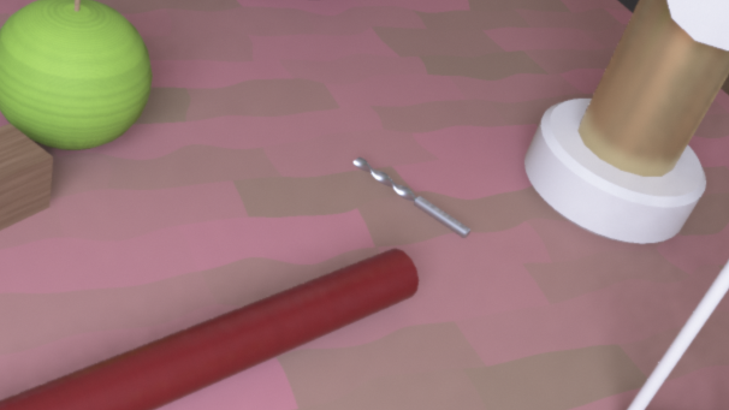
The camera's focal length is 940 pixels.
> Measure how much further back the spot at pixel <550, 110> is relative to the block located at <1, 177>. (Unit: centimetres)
16.1 centimeters
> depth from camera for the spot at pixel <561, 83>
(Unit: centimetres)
66.3 centimeters
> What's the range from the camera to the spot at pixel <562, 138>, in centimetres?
53.5 centimeters
